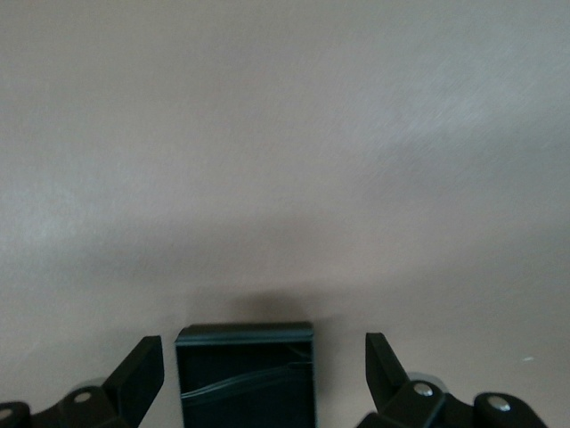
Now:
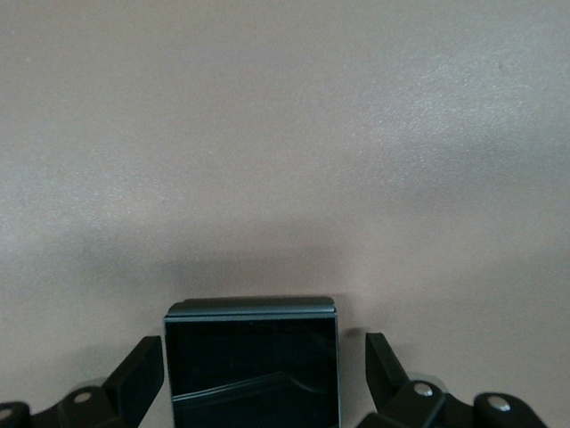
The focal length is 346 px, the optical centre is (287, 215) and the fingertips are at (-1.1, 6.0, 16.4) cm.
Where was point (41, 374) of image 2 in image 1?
[66, 354]
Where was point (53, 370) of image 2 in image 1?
[78, 350]
